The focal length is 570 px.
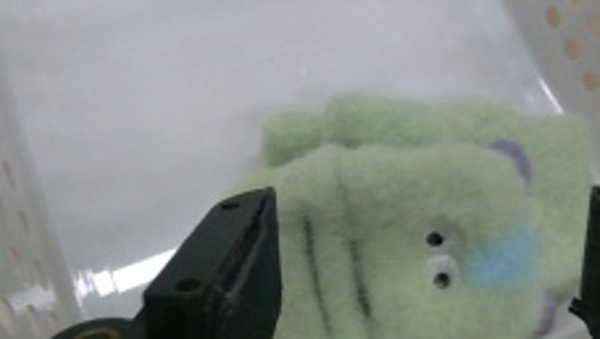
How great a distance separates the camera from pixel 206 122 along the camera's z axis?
20.9 centimetres

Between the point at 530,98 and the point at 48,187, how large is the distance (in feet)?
0.591

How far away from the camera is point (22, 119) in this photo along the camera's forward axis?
7.99 inches

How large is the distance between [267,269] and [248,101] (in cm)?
12.8

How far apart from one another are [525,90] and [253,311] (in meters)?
0.182

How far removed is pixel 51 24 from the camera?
0.708 feet

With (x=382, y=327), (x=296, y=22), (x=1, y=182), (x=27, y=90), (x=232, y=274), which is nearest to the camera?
(x=232, y=274)

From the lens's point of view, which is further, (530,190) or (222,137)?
(222,137)

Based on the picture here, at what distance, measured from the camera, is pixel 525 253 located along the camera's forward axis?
15.2cm

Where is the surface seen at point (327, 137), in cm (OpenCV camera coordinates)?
(0.9, -0.9, 17.2)

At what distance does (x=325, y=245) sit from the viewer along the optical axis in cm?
14.6

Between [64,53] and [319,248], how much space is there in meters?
0.123

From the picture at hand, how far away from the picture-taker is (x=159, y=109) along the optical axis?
0.209m

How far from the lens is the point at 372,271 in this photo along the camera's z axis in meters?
0.145

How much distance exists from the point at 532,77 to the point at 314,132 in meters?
0.112

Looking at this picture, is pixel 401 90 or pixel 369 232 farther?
pixel 401 90

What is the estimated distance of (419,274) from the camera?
14.5 cm

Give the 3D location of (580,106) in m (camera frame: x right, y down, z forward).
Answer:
(0.113, -0.026, 0.216)

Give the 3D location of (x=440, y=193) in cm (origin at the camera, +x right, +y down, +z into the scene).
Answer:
(3.7, 0.6, 14.4)

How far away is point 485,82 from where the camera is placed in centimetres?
22.7

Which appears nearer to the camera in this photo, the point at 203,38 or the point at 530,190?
the point at 530,190

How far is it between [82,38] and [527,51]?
173mm

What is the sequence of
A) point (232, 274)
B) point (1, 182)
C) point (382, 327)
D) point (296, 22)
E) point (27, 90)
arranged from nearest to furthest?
point (232, 274), point (382, 327), point (1, 182), point (27, 90), point (296, 22)
